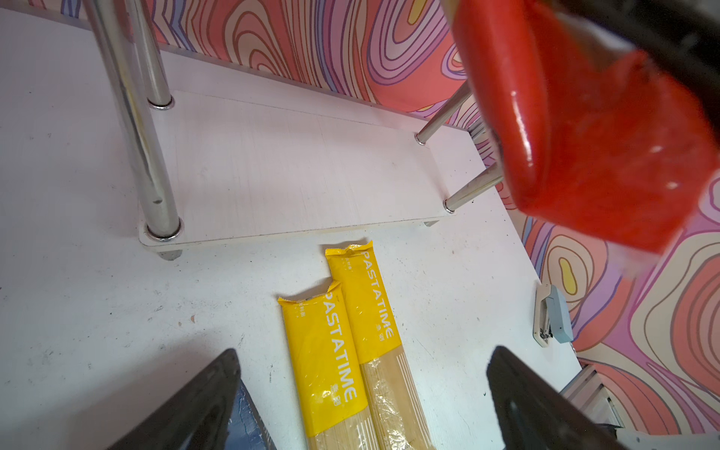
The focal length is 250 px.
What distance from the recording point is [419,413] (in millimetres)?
349

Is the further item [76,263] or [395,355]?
[395,355]

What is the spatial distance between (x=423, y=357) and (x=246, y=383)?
27.0 cm

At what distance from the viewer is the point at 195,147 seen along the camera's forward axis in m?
0.30

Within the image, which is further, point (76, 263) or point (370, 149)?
point (370, 149)

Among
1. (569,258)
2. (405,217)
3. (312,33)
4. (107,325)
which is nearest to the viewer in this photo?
(107,325)

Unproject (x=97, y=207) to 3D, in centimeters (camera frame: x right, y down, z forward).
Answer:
(-30.2, -1.4, 28.7)

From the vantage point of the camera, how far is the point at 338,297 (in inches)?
14.09

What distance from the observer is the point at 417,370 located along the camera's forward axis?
1.319ft

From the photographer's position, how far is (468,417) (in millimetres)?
413

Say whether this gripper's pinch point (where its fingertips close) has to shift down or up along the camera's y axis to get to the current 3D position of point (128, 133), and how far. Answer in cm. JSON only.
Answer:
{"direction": "up", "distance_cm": 9.6}

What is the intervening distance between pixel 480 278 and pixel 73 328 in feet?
2.11

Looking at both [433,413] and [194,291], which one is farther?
[433,413]

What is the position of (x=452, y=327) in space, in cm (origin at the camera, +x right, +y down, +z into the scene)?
(16.9, 18.8, 47.4)

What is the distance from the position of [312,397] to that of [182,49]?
564 mm

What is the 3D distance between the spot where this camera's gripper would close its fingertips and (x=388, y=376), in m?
0.30

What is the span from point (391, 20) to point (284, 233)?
0.48 metres

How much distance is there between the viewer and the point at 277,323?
33.0cm

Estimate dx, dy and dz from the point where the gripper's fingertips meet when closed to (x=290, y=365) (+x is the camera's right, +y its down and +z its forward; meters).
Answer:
(-0.090, 0.120, 0.223)

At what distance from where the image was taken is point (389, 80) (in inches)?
25.28

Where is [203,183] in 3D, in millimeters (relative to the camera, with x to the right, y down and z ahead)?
(-184, -40, 292)

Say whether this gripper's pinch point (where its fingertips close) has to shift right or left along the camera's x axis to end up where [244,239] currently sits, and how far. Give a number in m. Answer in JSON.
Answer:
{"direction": "left", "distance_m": 0.138}

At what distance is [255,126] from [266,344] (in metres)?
0.28

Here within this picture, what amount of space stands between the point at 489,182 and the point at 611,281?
0.48 m

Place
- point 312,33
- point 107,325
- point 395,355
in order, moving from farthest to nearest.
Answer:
point 312,33, point 395,355, point 107,325

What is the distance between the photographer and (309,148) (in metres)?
0.39

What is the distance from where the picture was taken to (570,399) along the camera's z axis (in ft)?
1.82
